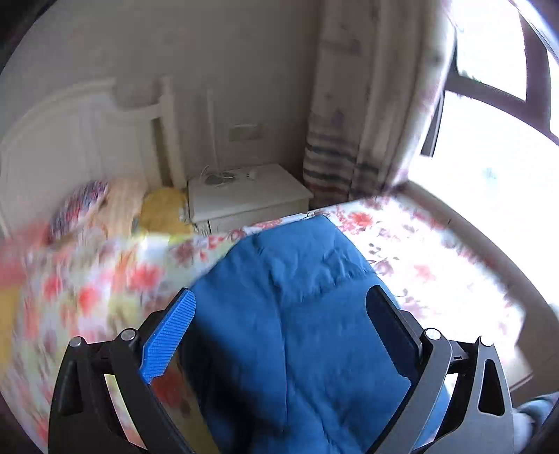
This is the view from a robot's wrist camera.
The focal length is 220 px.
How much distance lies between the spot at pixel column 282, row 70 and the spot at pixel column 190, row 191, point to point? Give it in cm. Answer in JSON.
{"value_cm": 79.4}
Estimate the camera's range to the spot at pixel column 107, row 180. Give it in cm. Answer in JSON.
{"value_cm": 80.9}
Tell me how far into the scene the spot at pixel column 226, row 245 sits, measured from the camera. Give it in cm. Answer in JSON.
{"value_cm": 44.6}
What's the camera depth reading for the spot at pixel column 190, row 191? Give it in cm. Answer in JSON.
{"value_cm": 95.7}
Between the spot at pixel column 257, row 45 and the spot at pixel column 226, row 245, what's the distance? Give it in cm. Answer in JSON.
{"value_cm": 101.1}
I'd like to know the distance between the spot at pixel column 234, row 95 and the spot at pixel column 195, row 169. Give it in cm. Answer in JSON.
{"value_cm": 43.7}
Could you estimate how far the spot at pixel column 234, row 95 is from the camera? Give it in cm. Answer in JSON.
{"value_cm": 90.9}
